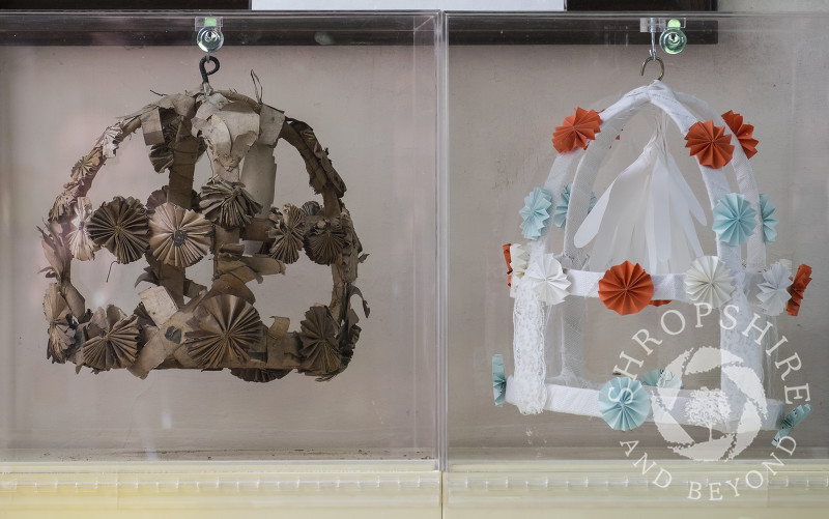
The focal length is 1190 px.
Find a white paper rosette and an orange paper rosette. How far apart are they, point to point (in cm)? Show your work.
White paper rosette: pixel (709, 282), depth ≈ 122.3 cm
Orange paper rosette: pixel (626, 288), depth ≈ 122.6 cm
Gap across the image ≈ 8.5 cm
Depth gap = 122.6 - 122.3 = 0.3 cm
Total distance = √(gap across the image² + depth gap²) = √(8.5² + 0.3²) = 8.5 cm
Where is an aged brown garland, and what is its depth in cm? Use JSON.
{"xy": [187, 242], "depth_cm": 126.7}
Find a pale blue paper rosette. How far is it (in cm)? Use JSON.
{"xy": [624, 403], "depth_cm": 125.0}
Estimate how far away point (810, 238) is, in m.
1.418
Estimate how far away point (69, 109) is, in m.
1.463
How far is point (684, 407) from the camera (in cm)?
128.2
